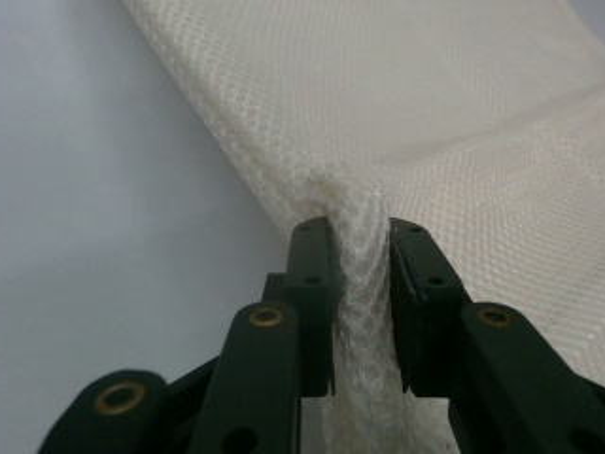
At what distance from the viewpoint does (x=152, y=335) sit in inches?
5.13

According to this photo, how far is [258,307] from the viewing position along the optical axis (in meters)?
0.072

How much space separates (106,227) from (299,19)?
15.7 centimetres

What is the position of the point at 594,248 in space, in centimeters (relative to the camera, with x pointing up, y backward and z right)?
(-1.1, -19.7, 14.5)

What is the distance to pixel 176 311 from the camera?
0.446 feet

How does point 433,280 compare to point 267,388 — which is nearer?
point 267,388

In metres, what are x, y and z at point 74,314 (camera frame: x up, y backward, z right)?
(-0.027, -0.126, -0.069)

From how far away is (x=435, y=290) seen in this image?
0.238 feet

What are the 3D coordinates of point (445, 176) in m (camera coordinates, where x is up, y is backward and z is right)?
(0.023, -0.184, 0.065)

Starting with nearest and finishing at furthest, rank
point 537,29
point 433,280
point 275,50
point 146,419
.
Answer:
point 146,419 < point 433,280 < point 275,50 < point 537,29

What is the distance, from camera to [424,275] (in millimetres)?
77

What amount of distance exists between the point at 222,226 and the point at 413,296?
0.095 meters

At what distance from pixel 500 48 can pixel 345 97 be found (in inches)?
6.26

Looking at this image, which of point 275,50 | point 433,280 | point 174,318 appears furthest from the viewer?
point 275,50

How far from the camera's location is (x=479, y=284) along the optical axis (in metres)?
0.172

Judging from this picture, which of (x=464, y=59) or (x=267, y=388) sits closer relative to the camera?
(x=267, y=388)

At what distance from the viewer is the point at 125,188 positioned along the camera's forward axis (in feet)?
0.492

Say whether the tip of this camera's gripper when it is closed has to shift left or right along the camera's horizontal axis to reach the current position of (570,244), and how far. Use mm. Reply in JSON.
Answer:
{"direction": "right", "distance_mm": 116}

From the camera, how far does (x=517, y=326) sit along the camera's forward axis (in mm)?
66

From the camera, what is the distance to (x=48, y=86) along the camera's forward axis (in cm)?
15.8

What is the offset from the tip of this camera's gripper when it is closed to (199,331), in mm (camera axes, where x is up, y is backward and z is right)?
(-27, -22, -47)

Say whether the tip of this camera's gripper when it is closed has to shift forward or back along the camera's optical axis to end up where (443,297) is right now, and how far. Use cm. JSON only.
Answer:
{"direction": "back", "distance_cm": 4.2}

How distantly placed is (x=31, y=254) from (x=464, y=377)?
12.9 centimetres

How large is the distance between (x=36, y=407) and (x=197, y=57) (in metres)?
0.112

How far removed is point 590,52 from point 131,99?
0.380 m

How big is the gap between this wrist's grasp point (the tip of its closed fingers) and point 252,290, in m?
0.049

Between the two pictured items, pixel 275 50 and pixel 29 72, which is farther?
pixel 275 50
